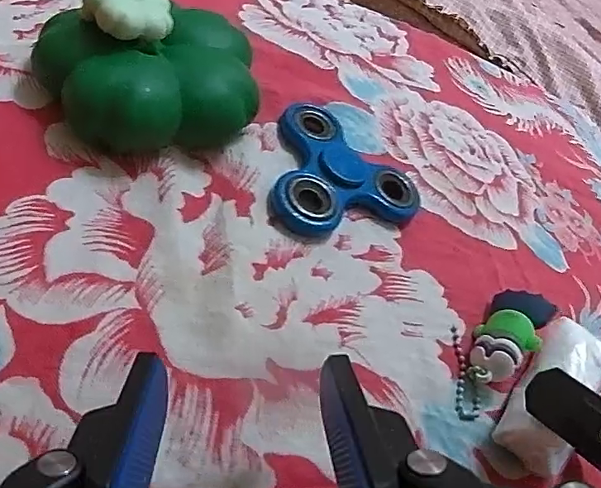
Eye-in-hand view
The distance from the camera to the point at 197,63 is 18.5 cm.
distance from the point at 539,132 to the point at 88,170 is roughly 32.1 cm
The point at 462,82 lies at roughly 33.9 cm from the camera.
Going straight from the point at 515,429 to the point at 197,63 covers 18.3 cm.
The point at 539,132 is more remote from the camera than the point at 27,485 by 28.4 cm.
